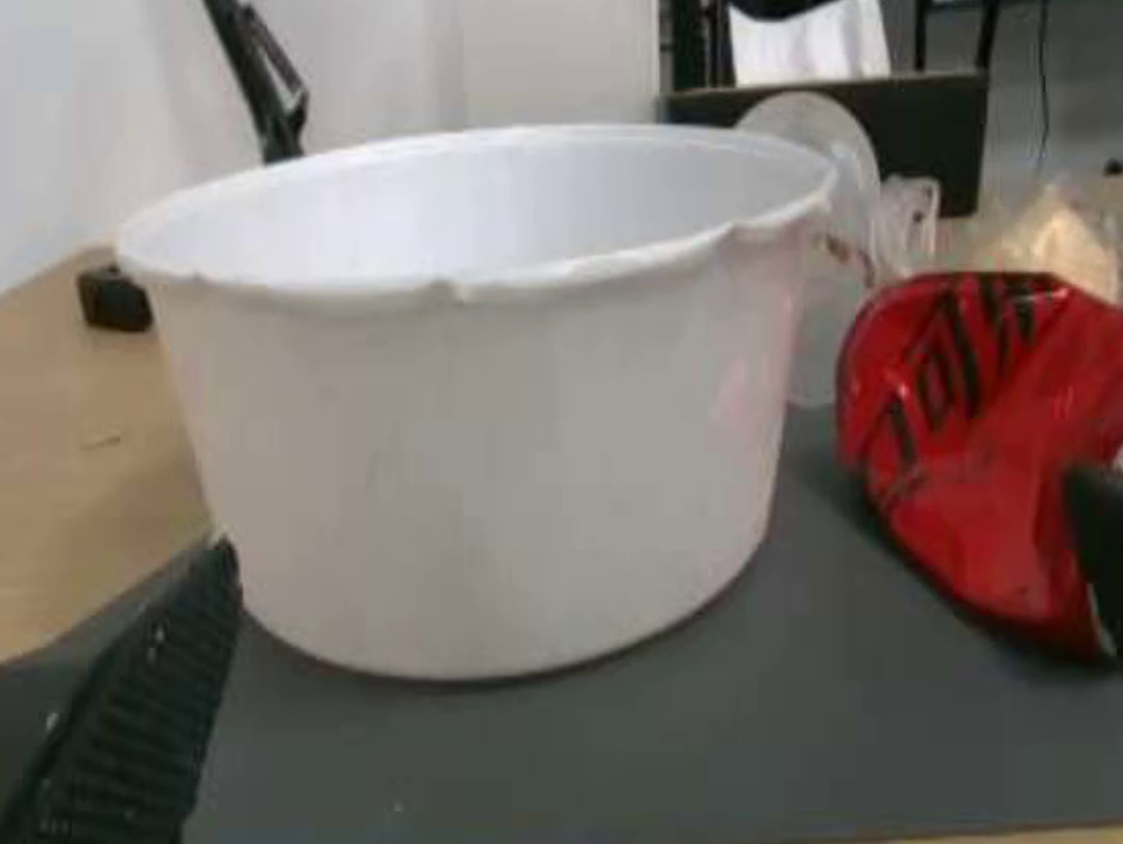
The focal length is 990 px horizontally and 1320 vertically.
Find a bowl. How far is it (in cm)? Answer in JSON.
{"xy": [482, 360], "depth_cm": 24.6}
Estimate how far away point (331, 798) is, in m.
0.261
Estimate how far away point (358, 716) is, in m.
0.287
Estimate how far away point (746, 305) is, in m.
0.276
